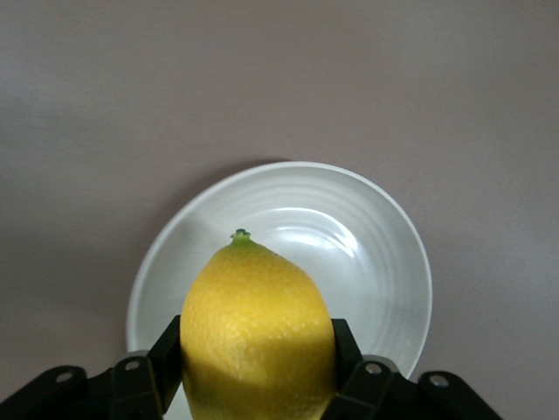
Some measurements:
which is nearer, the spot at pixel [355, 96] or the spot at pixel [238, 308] The spot at pixel [238, 308]
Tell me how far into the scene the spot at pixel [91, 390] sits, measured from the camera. 105 mm
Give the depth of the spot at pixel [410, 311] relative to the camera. 238 mm
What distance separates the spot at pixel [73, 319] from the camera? 198 mm
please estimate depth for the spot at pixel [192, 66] 199 mm
